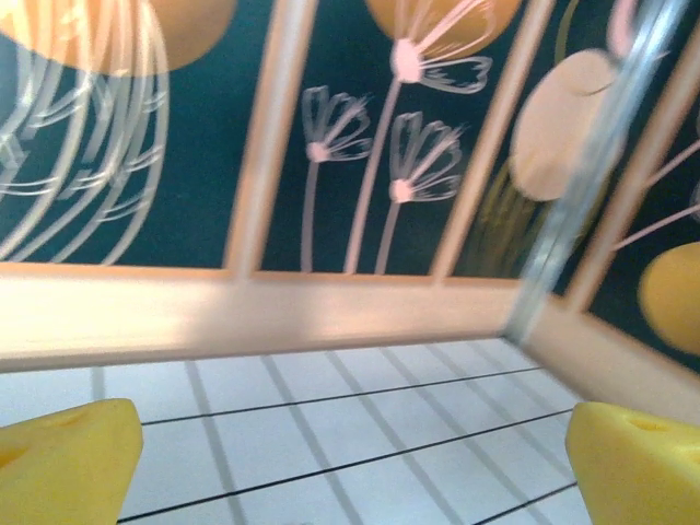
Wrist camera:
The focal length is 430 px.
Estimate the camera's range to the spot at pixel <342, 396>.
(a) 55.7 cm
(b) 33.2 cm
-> (a)
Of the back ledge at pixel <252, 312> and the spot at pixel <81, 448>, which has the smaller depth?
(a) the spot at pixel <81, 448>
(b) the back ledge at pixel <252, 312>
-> (a)
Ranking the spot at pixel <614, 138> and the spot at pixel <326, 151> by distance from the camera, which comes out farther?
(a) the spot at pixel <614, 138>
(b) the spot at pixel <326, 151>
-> (a)
